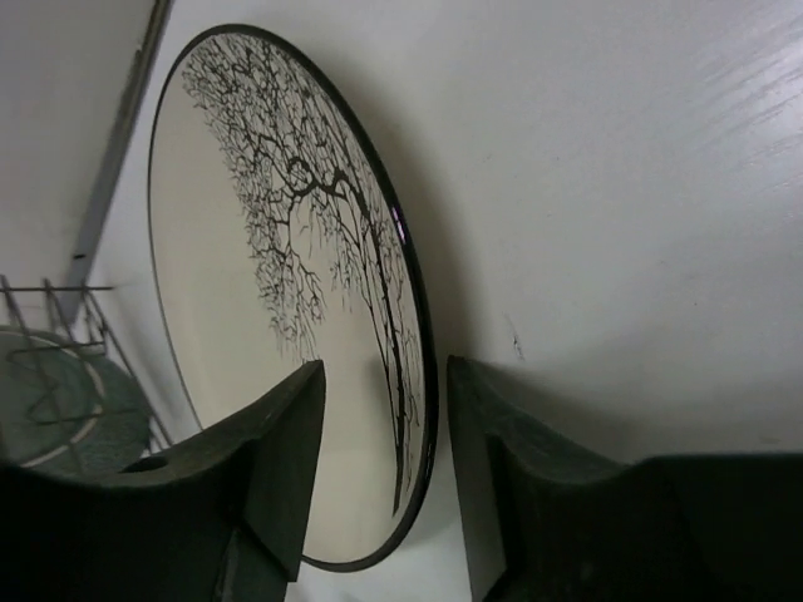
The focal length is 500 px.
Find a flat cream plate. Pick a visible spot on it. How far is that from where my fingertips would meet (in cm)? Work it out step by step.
Where the fingertips would meet: pixel (386, 368), depth ≈ 14.9 cm
Flat cream plate: pixel (277, 314), depth ≈ 20.5 cm
Forward = object depth - fingertip depth = 20.5 - 14.9 = 5.6 cm
Right of the fingertips ≈ -4.7 cm
Down from the fingertips ≈ -1.5 cm
Straight-line distance = √(forward² + right² + down²) = √(5.6² + (-4.7)² + (-1.5)²) = 7.5 cm
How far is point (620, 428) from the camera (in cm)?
10.7
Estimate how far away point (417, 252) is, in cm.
14.2
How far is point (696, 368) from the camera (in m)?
0.093
